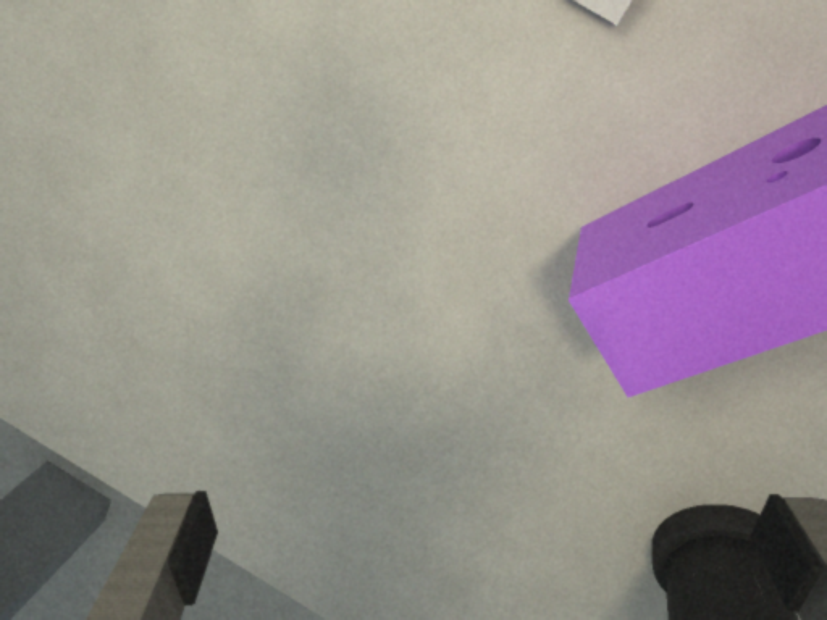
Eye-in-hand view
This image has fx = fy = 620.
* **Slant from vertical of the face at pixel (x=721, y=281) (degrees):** 90 deg
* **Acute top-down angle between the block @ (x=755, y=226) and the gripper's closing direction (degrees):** 34 deg
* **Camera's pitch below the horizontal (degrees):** 57 deg
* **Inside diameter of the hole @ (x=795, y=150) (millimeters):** 20 millimetres
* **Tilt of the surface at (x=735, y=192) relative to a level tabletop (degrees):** 90 deg
